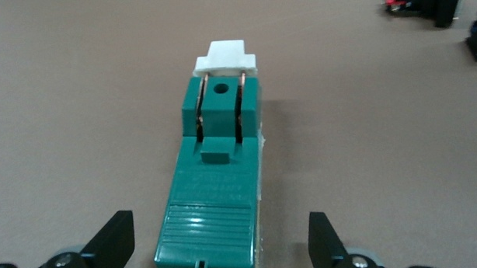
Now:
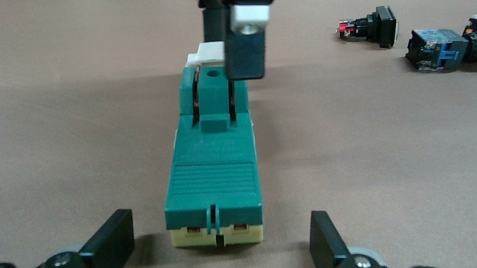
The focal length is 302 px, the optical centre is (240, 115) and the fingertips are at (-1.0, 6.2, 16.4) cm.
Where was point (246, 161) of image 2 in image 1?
[244, 206]
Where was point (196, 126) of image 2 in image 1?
[198, 150]
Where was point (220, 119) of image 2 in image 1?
[221, 151]
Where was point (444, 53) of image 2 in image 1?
out of view
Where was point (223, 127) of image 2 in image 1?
[225, 159]
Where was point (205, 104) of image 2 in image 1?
[208, 127]
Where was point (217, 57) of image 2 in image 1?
[229, 64]
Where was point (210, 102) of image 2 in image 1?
[214, 125]
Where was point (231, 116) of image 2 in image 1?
[237, 140]
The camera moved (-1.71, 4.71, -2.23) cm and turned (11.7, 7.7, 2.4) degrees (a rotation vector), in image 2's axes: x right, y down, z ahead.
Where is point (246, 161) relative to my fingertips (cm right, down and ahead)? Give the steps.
In image 1: (244, 206)
Lens distortion: small
Without the rotation = (244, 206) rotated by (-11.7, -7.7, -2.4) degrees = (207, 280)
Disparity in y = 280 - 161 = 119 px
Pixels from centre = 280 - 115 = 165 px
Depth = (focal length × move down - pixels from centre × move ahead) / disparity = (302 × 4.71 - 165 × (-2.23)) / 119 = (1422.42 - (-367.95)) / 119 = 1790.37 / 119 = 15.0 cm
Right of the camera = (x - centre x) × depth / focal length = (246 - 240) × 15.0 / 302 = 0.3 cm
Down from the camera = (y - centre y) × depth / focal length = (161 - 115) × 15.0 / 302 = 2.3 cm
Offset = (right, down, depth) - fingertips = (0.3, 2.3, 15.0) - (-1.0, 6.2, 16.4) = (1.3, -3.9, -1.4) cm
Between the fingers? no
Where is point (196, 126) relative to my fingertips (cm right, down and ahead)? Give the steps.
In image 1: (198, 150)
Lens distortion: small
Without the rotation = (198, 150) rotated by (-11.7, -7.7, -2.4) degrees = (155, 220)
Disparity in y = 220 - 126 = 94 px
Pixels from centre = 220 - 115 = 105 px
Depth = (focal length × move down - pixels from centre × move ahead) / disparity = (302 × 4.71 - 105 × (-2.23)) / 94 = (1422.42 - (-234.15)) / 94 = 1656.57 / 94 = 17.6 cm
Right of the camera = (x - centre x) × depth / focal length = (196 - 240) × 17.6 / 302 = -2.6 cm
Down from the camera = (y - centre y) × depth / focal length = (126 - 115) × 17.6 / 302 = 0.6 cm
Offset = (right, down, depth) - fingertips = (-2.6, 0.6, 17.6) - (-1.0, 6.2, 16.4) = (-1.6, -5.6, 1.2) cm
Between the fingers? no
